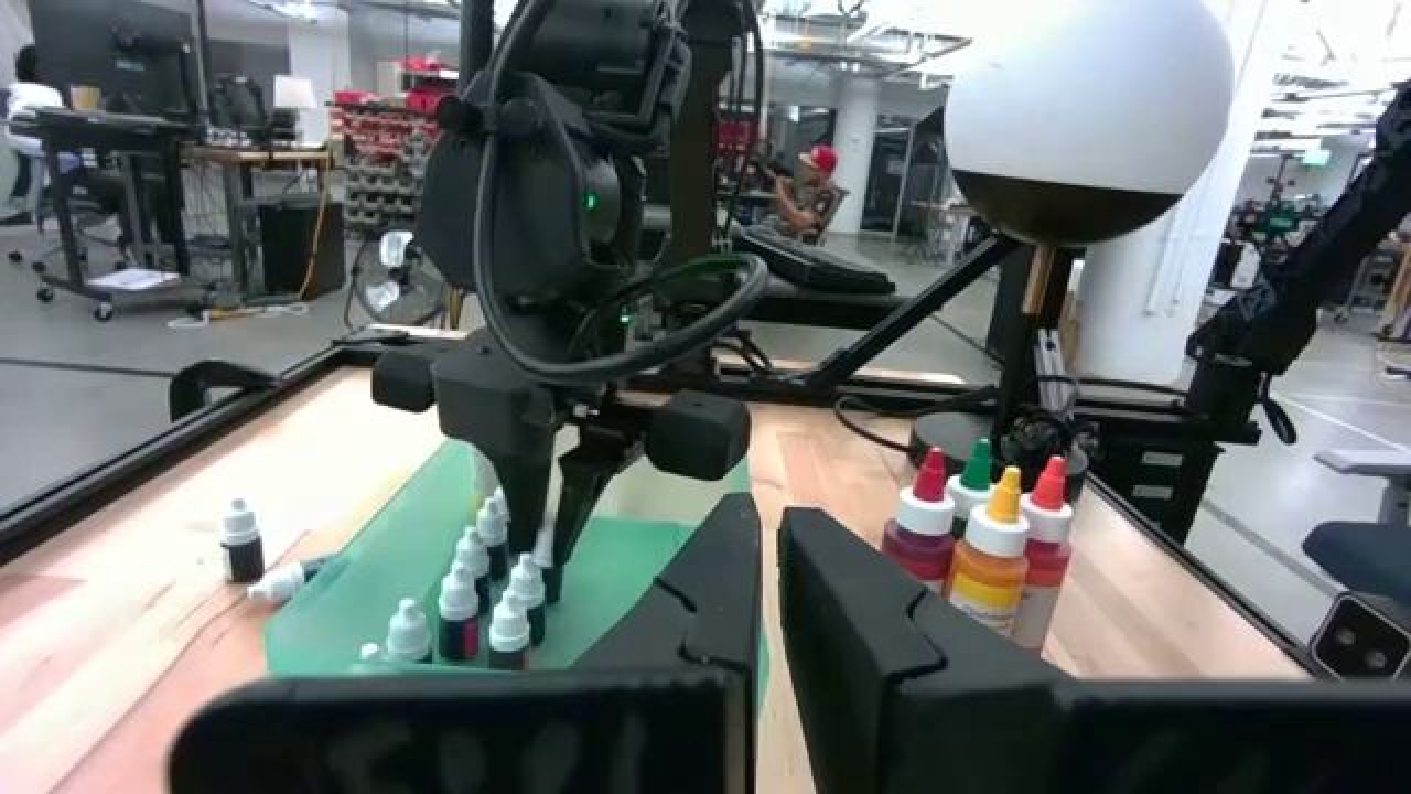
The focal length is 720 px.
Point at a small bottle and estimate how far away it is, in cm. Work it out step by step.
Pixel: (986, 565)
Endpoints: (964, 540), (1024, 555)
Span in the image = √((1024 − 964)² + (555 − 540)²) = 62 px
Actual span ≈ 3.1 cm
Depth = focal length × actual span ÷ span in the image = 720 × 3.1 ÷ 62 = 36.0 cm
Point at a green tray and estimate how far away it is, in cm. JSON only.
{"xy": [389, 565], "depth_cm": 43.8}
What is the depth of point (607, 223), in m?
0.300
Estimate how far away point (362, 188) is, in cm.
407.9
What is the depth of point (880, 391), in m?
1.013
